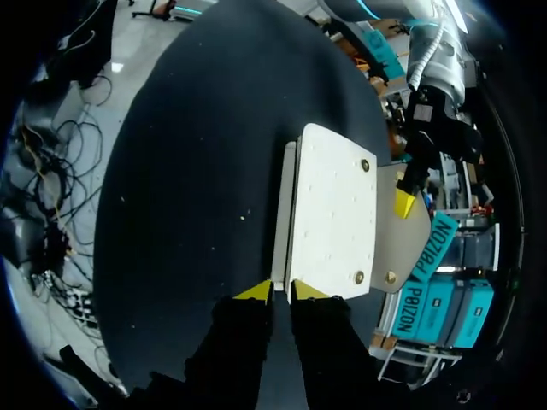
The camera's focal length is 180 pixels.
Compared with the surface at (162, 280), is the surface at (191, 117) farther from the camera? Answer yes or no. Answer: yes
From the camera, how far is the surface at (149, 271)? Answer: Somewhere near 12.7 cm.
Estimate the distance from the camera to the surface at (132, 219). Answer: Approximately 12.0 cm.
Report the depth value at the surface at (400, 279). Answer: It's 20.3 cm away.
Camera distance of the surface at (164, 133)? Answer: It's about 13.8 cm away.
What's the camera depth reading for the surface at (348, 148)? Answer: About 20.8 cm.
